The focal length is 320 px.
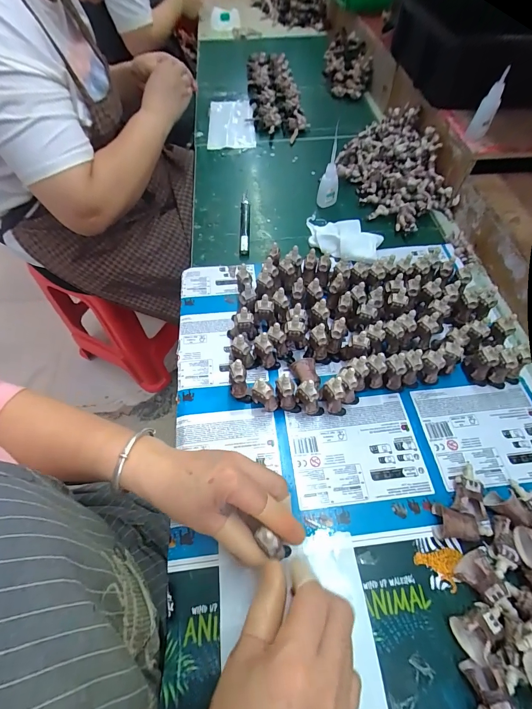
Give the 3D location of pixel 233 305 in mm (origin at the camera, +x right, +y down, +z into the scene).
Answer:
(-44, -67, 442)

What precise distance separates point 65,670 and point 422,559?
0.274 metres

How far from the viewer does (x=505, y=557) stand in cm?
28.1

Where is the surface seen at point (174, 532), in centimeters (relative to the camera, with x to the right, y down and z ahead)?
(-8.6, 16.7, 30.4)

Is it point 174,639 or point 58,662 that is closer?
point 58,662

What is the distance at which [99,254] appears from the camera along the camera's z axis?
0.688m

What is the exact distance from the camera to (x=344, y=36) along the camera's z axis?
0.743 meters

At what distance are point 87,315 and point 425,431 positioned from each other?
1176mm

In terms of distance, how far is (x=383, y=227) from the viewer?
20.58 inches

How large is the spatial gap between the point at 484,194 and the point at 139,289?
688 millimetres

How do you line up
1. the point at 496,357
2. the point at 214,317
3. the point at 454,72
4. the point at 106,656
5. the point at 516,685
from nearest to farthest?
the point at 106,656 → the point at 516,685 → the point at 496,357 → the point at 214,317 → the point at 454,72

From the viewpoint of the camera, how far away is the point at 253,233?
1.718 ft

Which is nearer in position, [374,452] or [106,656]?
[106,656]

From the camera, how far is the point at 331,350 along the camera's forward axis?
0.389 meters

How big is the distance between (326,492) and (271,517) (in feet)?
0.276

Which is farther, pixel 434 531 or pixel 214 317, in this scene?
pixel 214 317

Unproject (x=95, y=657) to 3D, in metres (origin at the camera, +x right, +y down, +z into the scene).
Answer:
(-0.090, 0.161, 0.173)

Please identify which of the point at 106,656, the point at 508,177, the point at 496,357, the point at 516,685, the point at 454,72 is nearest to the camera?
the point at 106,656

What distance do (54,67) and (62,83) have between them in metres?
0.020

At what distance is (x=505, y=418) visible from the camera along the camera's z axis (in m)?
0.360

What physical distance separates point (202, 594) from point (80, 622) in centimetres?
13.4

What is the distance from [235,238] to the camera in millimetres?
508

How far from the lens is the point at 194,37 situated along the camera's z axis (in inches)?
52.05
